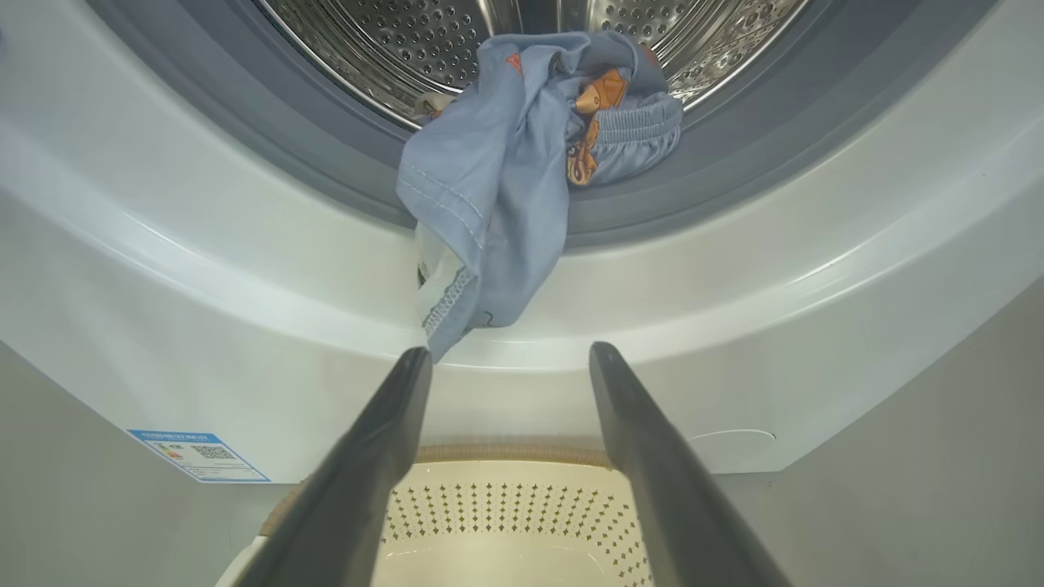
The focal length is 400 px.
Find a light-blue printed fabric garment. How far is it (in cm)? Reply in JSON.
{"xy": [484, 184], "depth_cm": 14.6}
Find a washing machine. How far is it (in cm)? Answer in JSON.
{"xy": [785, 267], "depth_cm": 21.1}
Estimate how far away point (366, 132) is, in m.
0.20
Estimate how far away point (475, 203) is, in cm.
14.2
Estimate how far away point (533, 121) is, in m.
0.18
